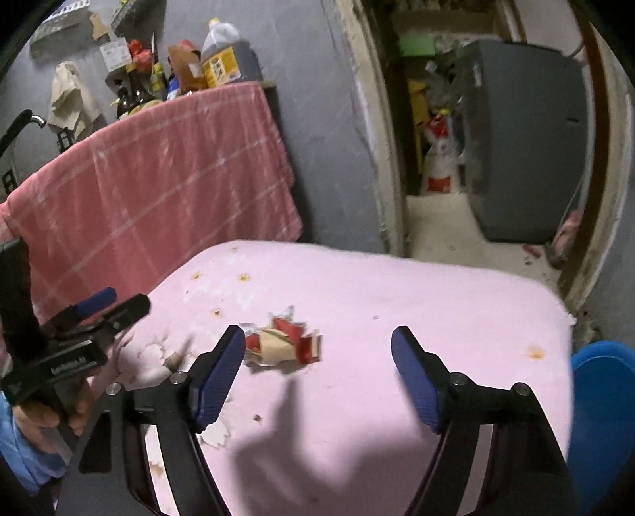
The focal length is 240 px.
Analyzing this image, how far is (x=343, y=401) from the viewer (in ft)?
0.441

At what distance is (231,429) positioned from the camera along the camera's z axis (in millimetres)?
129

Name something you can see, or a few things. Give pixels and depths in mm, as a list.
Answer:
- pink floral worktop (416, 293): 189 mm
- crumpled red-and-tan wrapper (284, 341): 154 mm

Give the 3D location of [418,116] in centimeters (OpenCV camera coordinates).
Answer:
(59.3, -85.3, 112.6)

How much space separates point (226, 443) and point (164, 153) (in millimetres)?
379

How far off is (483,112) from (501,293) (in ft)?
2.913

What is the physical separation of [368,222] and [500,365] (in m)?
0.590

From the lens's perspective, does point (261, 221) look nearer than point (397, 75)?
Yes

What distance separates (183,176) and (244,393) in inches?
13.38

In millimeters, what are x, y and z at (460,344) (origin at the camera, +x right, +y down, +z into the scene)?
(99, 54, 139)

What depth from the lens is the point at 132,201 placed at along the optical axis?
265mm

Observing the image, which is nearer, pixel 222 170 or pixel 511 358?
pixel 511 358

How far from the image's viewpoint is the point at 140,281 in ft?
0.974

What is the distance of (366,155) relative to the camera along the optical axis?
54.7 cm

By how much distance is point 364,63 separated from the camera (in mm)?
395

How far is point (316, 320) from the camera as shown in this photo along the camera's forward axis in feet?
0.638

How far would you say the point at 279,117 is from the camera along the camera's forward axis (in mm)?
551

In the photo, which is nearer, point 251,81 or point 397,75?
point 251,81
